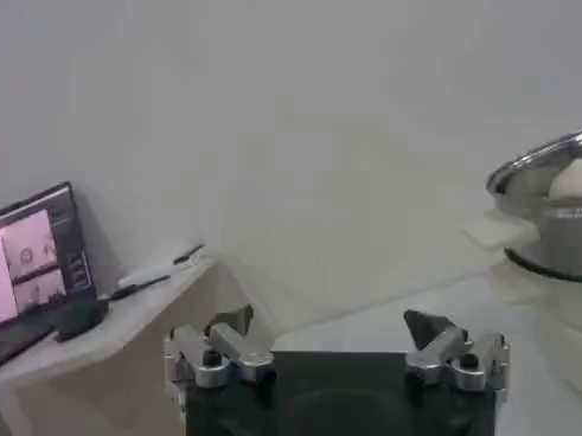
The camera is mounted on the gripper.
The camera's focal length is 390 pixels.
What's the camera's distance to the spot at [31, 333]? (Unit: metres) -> 0.688 m.
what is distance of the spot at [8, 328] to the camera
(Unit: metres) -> 0.821 m.
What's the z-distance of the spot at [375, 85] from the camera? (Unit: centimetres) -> 66.9 cm.
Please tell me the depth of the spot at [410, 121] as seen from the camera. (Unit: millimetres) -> 668 mm.
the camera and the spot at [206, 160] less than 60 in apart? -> Yes.
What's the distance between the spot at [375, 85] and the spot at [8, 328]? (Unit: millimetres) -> 865 mm.
